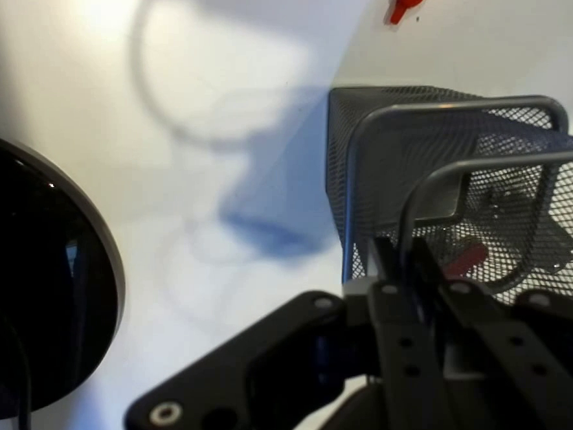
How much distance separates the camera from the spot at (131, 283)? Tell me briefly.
From the viewpoint of this photo, the spot at (131, 283) is 32.1 cm away.

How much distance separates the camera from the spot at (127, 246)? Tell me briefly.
From the viewpoint of this photo, the spot at (127, 246) is 30.9 cm away.

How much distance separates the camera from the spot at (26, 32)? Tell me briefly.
From the viewpoint of this photo, the spot at (26, 32) is 24.9 cm away.

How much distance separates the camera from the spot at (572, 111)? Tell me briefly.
From the viewpoint of this photo, the spot at (572, 111) is 31.7 cm away.

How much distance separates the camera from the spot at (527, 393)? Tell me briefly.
From the viewpoint of this photo, the spot at (527, 393) is 8.0 cm away.

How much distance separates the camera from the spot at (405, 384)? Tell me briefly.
From the viewpoint of this photo, the spot at (405, 384) is 8.4 cm away.

